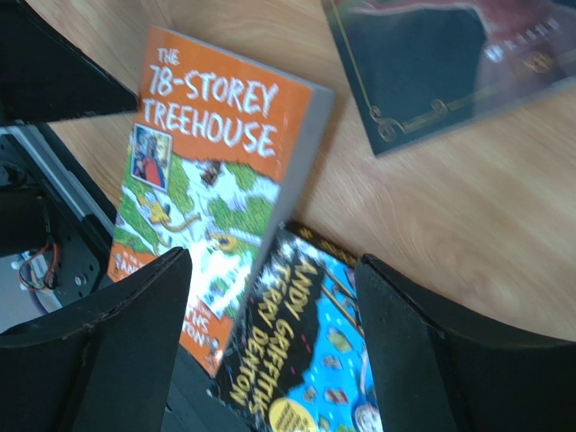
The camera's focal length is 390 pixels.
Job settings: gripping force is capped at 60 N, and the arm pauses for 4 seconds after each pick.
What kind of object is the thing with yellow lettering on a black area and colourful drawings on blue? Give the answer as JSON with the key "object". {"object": "book"}
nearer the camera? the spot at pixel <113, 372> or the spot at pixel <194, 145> the spot at pixel <113, 372>
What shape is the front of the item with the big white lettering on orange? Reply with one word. Rectangular
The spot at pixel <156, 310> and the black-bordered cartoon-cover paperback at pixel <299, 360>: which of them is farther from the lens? the black-bordered cartoon-cover paperback at pixel <299, 360>
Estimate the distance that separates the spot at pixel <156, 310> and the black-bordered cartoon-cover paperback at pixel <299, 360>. approximately 0.139 m
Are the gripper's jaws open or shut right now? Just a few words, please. The jaws are open.
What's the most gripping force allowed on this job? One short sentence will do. The gripping force is capped at 60 N.
